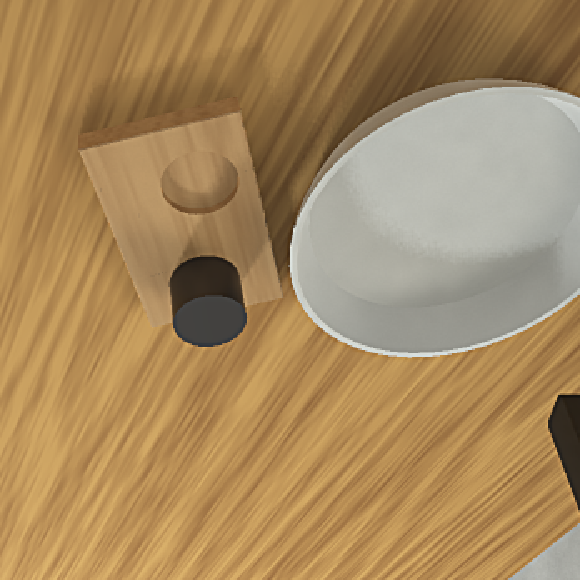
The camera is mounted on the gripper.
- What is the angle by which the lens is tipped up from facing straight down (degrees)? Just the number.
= 46
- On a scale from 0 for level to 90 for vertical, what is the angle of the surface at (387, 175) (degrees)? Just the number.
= 0
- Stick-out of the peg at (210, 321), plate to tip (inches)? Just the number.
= 1
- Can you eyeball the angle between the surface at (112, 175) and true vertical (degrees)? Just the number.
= 90
